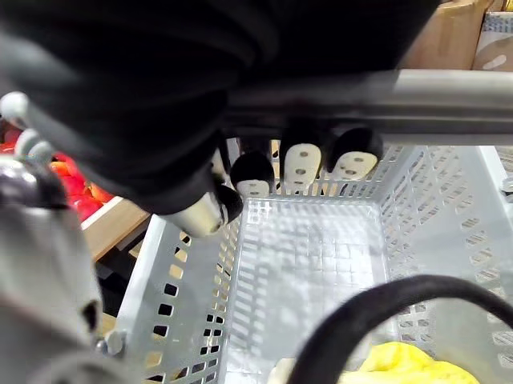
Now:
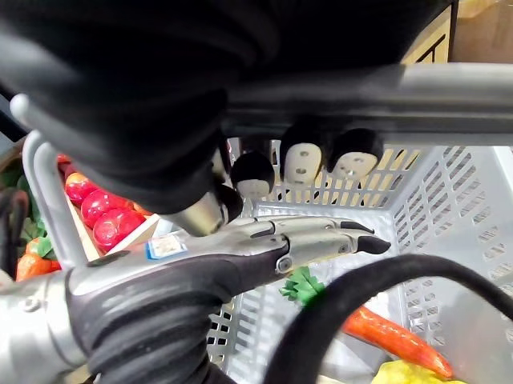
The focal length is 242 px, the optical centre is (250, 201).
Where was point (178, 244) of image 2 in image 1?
hidden
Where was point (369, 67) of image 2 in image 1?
on the gripper
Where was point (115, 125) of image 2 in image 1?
on the gripper
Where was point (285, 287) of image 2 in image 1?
hidden
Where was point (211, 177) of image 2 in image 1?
on the gripper
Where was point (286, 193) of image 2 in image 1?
hidden
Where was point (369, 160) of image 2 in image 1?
on the gripper
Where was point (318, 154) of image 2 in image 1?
on the gripper
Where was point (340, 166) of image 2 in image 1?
on the gripper
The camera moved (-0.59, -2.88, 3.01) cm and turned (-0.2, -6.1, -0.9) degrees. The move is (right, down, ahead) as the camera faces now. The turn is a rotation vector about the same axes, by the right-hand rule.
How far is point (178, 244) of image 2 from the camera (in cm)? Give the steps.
Same point in image 1: hidden, so can't triangulate
Depth ≈ 13.1 cm
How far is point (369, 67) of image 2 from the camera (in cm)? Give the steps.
Same point in image 1: it moves with the camera, so can't triangulate
Depth ≈ 7.0 cm
